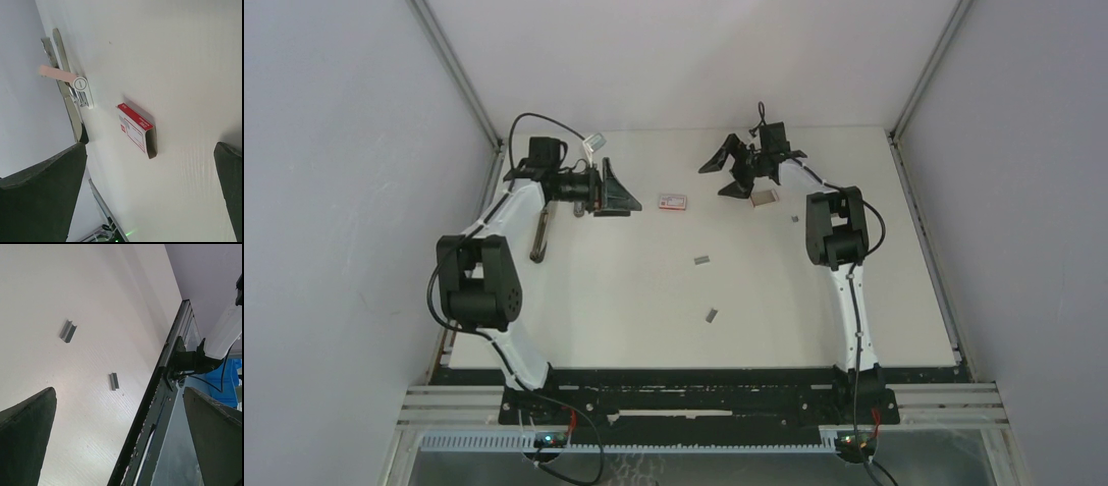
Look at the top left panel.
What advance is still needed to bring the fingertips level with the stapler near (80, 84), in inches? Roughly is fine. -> About 8 in along the axis.
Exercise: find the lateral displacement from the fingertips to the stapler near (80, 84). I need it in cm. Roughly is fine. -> Maybe 12 cm to the left.
